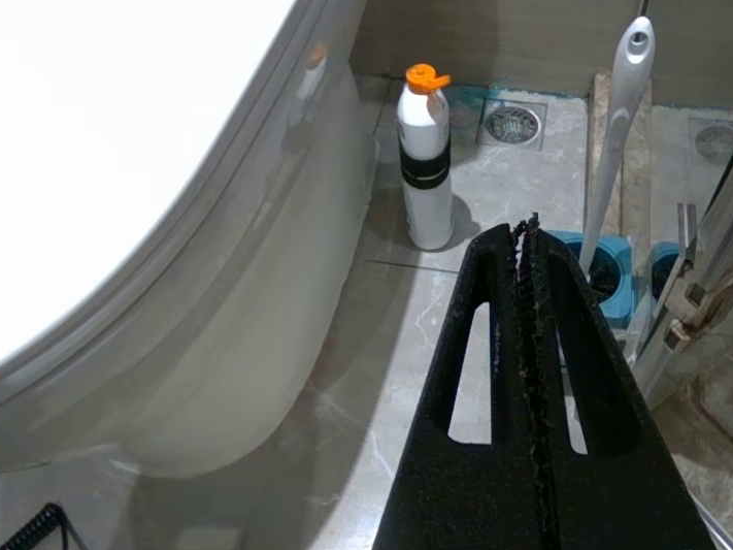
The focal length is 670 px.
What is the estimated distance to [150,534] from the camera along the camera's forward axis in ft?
2.319

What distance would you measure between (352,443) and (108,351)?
37.8cm

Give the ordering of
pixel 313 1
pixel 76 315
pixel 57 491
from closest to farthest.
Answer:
pixel 76 315, pixel 313 1, pixel 57 491

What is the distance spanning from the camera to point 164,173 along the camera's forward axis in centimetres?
40.3

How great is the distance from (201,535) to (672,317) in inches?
20.03

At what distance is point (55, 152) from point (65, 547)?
0.480 metres

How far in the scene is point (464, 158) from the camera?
946 millimetres

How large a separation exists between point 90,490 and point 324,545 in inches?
10.47

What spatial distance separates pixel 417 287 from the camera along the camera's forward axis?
0.831 m

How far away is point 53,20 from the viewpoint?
1.506ft

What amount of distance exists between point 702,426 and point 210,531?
515 millimetres

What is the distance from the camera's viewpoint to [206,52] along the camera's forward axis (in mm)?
449

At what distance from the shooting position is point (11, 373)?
357mm

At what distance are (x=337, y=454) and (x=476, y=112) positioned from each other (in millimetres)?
556

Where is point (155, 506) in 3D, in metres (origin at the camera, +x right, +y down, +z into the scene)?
(-0.218, 0.242, 0.724)

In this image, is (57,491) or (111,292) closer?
(111,292)

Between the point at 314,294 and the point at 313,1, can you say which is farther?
the point at 314,294

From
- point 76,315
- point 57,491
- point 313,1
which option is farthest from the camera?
point 57,491

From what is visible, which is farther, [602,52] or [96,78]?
[602,52]

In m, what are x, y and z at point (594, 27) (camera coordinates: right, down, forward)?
(0.311, -0.339, 0.878)

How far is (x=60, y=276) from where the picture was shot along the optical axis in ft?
1.220

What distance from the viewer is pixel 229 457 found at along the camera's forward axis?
0.705 meters

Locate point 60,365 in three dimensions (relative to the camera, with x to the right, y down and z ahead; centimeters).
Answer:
(-16.3, 4.9, 38.0)
